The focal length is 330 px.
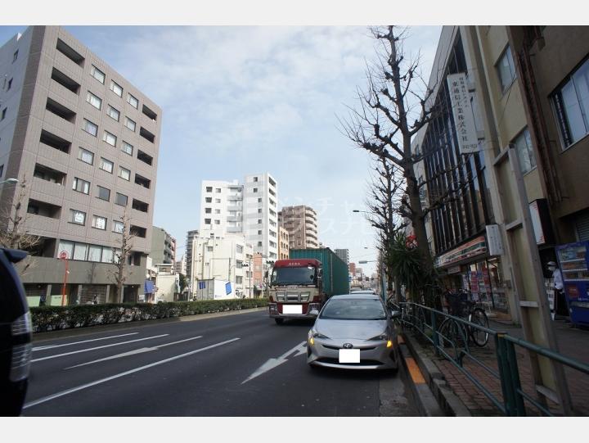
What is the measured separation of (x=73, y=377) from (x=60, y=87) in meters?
33.0

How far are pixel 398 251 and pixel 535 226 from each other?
5.84 metres

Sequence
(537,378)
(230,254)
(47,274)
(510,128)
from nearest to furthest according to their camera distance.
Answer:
1. (537,378)
2. (510,128)
3. (47,274)
4. (230,254)

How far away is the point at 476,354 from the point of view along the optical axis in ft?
20.9

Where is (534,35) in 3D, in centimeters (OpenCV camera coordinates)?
(815, -630, 1112)

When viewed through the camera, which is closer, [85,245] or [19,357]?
[19,357]

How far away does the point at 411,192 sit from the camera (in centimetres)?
926

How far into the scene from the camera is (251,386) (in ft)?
16.9

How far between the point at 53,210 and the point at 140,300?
40.4ft

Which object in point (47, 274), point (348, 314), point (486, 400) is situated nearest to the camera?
point (486, 400)

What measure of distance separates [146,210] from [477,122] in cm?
3559

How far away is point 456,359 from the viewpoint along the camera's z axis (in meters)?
5.35

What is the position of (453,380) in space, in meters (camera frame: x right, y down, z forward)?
(2.18, 2.17, 4.49)

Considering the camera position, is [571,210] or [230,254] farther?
[230,254]

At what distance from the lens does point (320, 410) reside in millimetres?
4035

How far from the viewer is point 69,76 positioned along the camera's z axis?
3073 centimetres

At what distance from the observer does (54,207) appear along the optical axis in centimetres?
2848

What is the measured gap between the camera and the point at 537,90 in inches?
414

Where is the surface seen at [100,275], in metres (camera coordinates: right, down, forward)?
(-18.61, 5.17, 31.39)

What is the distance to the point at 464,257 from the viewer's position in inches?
720

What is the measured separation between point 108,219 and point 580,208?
1423 inches

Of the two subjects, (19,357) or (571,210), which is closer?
(19,357)

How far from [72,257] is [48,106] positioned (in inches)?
544
